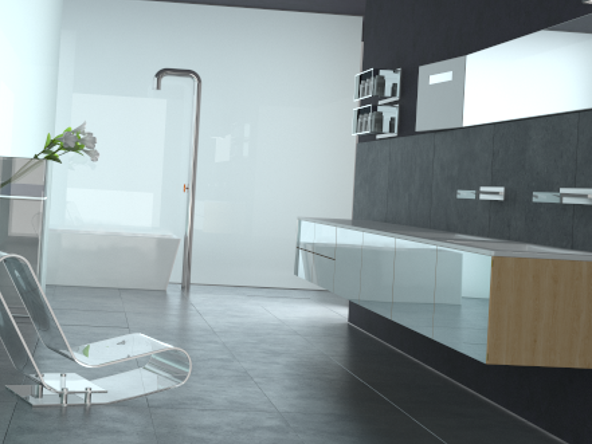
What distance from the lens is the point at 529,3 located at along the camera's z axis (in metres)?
7.68

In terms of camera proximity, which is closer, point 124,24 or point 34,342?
point 34,342

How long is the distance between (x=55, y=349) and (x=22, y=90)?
5.23m

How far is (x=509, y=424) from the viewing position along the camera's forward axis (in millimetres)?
7284

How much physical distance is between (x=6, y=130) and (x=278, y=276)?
5419 mm

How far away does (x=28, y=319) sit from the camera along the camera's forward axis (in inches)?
428

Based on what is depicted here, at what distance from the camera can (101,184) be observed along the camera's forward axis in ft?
51.6

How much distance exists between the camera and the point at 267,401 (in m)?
7.48

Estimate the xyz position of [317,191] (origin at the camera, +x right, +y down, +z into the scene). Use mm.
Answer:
(286, -423, 16242)

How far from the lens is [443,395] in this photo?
323 inches

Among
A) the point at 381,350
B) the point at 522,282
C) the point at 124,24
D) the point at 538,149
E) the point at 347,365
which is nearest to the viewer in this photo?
the point at 522,282

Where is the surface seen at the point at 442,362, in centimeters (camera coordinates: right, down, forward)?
(110, 106, 916)

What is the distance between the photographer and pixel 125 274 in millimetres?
14655

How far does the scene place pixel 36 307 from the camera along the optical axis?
7060 mm

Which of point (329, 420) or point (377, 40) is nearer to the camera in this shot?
point (329, 420)

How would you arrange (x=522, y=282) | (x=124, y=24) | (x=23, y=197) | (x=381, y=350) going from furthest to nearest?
(x=124, y=24) → (x=23, y=197) → (x=381, y=350) → (x=522, y=282)

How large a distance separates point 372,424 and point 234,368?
6.59 feet

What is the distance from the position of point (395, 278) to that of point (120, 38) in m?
8.98

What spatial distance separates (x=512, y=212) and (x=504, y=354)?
1.98m

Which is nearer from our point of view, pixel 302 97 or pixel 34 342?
pixel 34 342

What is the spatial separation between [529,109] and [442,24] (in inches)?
89.9

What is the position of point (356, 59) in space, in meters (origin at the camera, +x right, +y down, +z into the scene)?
(0.82, -2.22, 16.27)

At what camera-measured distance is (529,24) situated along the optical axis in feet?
25.1
